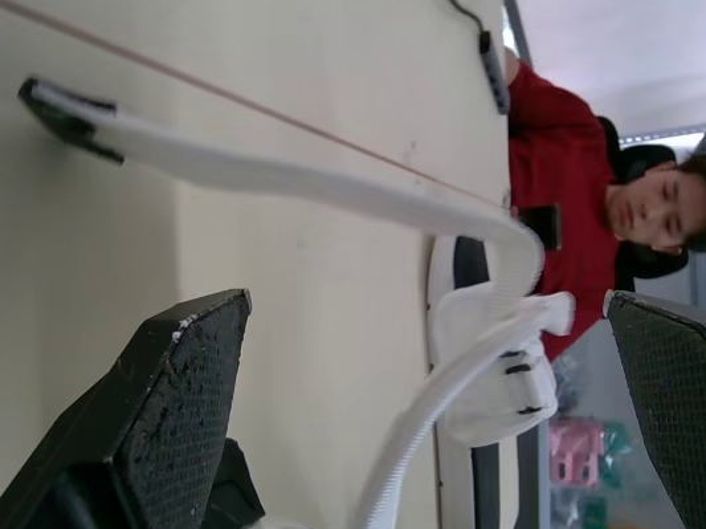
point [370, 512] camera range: 10.1 centimeters
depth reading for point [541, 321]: 10.5 centimeters
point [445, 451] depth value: 35.6 centimeters
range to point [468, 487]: 34.9 centimeters
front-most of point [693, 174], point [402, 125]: Point [402, 125]
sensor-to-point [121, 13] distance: 13.4 centimeters
